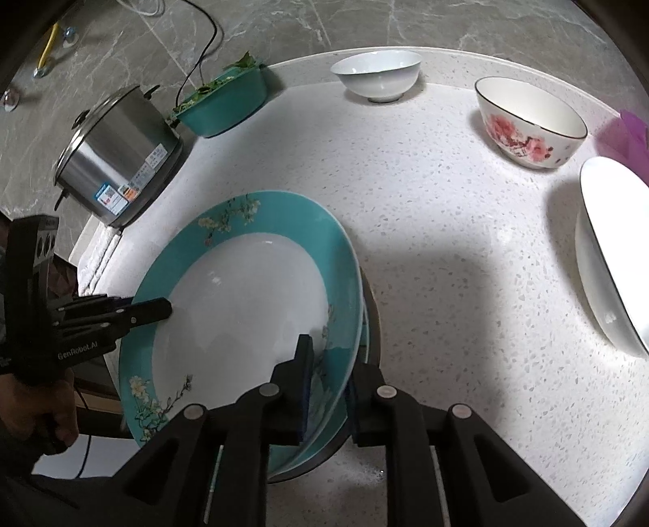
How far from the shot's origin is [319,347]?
14.2 centimetres

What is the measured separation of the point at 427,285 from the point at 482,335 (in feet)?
0.163

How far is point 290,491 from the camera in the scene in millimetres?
121

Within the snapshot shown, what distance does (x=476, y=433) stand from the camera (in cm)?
5.4

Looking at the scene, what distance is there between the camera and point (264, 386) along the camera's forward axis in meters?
0.078

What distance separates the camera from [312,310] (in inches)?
6.21

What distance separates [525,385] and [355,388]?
11.6 centimetres

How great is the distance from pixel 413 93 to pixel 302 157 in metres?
0.193

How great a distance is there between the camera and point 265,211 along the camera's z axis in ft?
0.627

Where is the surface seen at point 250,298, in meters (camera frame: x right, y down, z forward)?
(-0.055, 0.013, 0.182)

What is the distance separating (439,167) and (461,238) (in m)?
0.078

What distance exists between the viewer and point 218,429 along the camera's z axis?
6.4cm

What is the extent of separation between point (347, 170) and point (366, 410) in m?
0.210

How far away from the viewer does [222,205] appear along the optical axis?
0.654 ft

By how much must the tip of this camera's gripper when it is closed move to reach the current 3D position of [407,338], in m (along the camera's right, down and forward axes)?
(0.050, -0.002, 0.014)

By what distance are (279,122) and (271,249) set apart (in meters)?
0.250

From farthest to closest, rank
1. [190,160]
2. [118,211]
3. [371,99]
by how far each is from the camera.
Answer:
[190,160], [118,211], [371,99]

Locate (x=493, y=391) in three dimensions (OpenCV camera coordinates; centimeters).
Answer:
(10.0, 6.6, 11.2)

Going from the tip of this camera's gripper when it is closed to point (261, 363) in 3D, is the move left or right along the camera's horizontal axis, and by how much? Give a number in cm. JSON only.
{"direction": "left", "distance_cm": 4.3}

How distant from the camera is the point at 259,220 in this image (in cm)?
19.7

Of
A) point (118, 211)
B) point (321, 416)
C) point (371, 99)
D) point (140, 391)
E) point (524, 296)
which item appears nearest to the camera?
point (321, 416)

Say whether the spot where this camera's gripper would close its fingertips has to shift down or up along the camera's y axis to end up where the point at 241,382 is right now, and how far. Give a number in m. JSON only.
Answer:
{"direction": "down", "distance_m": 0.032}

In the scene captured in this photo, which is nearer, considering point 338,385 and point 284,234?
point 338,385

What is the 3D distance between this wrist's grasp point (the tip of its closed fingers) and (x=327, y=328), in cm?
1.7

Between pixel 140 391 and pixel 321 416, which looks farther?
pixel 140 391

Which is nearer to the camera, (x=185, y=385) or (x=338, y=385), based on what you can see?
(x=338, y=385)

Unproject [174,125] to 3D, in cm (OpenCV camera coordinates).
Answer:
(-31.8, -33.3, 38.6)
